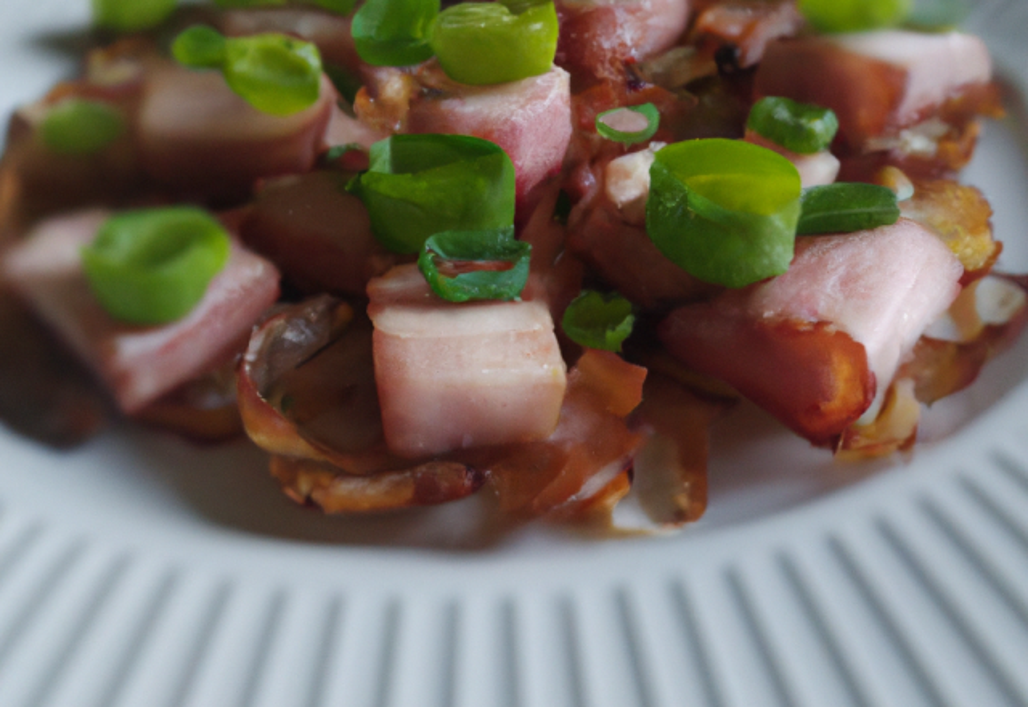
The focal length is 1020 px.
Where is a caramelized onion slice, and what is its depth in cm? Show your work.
Pixel: (375, 486)
Edges: (272, 474), (481, 486)
Size in pixels = √((481 - 272)² + (486 - 474)²) = 209 px
True size ≈ 1.8 cm
Depth = focal length × true size / size in pixels = 1020 × 1.8 / 209 = 8.8 cm
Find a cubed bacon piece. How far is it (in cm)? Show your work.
Pixel: (824, 325)
Edges: (699, 370), (959, 264)
Size in pixels = √((959 - 699)² + (370 - 264)²) = 281 px
True size ≈ 2.4 cm
Depth = focal length × true size / size in pixels = 1020 × 2.4 / 281 = 8.7 cm
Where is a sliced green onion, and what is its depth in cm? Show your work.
Pixel: (436, 188)
Edges: (352, 192), (513, 179)
Size in pixels = √((513 - 352)² + (192 - 179)²) = 162 px
True size ≈ 1.4 cm
Depth = focal length × true size / size in pixels = 1020 × 1.4 / 162 = 8.8 cm
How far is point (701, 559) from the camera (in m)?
0.082
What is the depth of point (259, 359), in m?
0.091
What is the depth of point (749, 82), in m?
0.114
